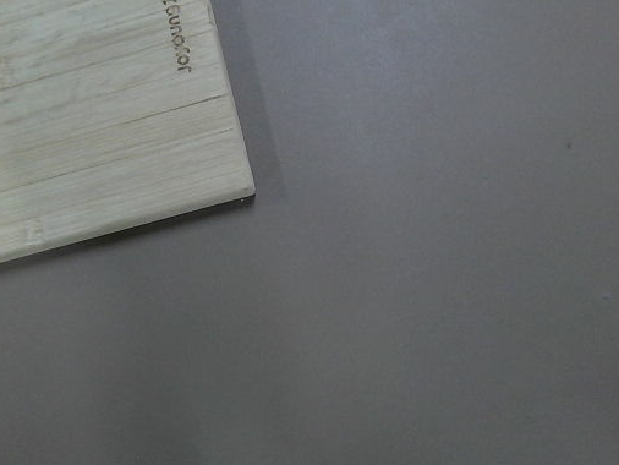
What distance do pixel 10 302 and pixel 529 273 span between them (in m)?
0.335

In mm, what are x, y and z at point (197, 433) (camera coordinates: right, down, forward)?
(-70, 127, 355)

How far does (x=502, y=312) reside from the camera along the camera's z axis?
34.8 centimetres

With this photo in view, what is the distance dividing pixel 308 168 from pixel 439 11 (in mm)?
134

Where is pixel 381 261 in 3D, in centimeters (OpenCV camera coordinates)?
(4.5, 1.8, 35.7)

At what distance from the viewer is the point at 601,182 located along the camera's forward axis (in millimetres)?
352

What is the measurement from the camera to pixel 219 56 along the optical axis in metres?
0.364

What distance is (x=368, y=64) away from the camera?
1.220 ft

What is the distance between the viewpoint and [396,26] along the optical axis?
37.3cm

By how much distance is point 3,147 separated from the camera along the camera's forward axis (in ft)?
1.207

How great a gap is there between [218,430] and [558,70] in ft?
1.027

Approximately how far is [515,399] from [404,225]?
0.124m

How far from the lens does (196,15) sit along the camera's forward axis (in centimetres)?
36.7

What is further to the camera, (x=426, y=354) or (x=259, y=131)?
(x=259, y=131)

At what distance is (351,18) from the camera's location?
376mm

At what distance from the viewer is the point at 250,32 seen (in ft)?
1.248

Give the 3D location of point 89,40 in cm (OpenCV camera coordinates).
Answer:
(-14.5, -12.6, 37.1)

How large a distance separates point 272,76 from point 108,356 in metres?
0.213

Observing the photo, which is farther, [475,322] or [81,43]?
[81,43]

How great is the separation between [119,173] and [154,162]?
0.024 metres
